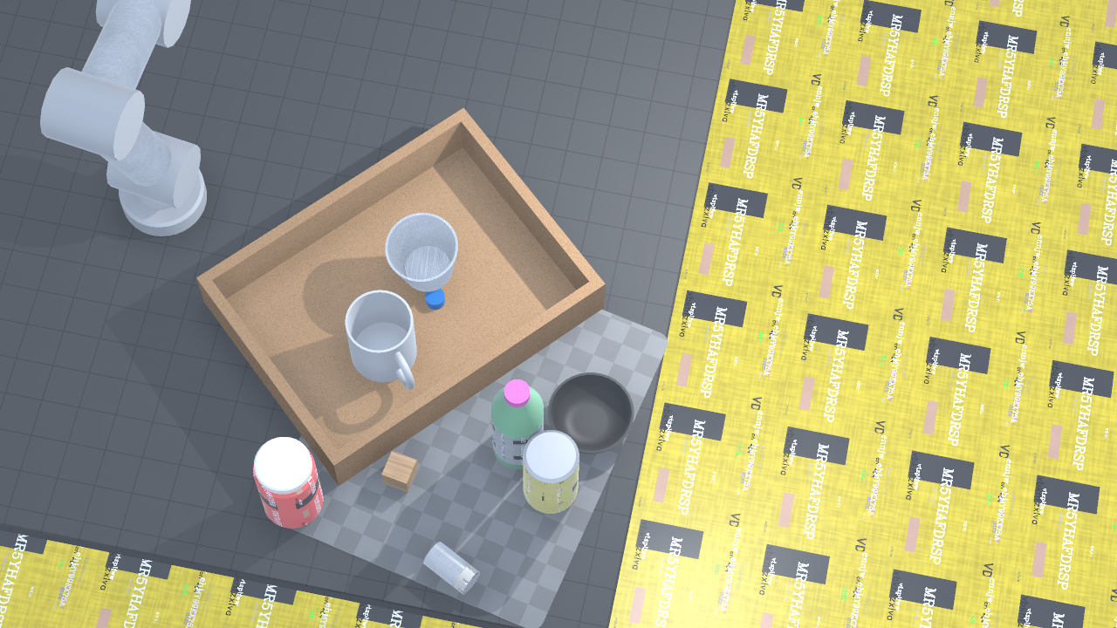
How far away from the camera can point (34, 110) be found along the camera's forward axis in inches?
121.97

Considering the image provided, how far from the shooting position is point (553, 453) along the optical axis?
279.1cm

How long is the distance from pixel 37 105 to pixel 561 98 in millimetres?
680

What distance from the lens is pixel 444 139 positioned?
3023mm

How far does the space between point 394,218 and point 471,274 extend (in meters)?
0.125

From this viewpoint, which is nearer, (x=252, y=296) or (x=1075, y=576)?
(x=252, y=296)

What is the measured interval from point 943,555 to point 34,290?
144.5cm

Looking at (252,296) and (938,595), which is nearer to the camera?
(252,296)

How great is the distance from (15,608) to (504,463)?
1.040 m

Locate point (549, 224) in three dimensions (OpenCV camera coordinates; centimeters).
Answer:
(-1.1, -11.1, 295.7)

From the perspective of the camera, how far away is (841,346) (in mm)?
3758

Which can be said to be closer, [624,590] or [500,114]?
[500,114]

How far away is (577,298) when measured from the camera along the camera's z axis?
9.575 feet

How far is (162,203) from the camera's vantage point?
2961 millimetres

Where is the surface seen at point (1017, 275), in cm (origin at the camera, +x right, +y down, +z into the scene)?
(73.0, -6.2, 380.8)

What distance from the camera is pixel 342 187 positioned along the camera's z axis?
9.758 feet

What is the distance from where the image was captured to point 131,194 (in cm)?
301.4
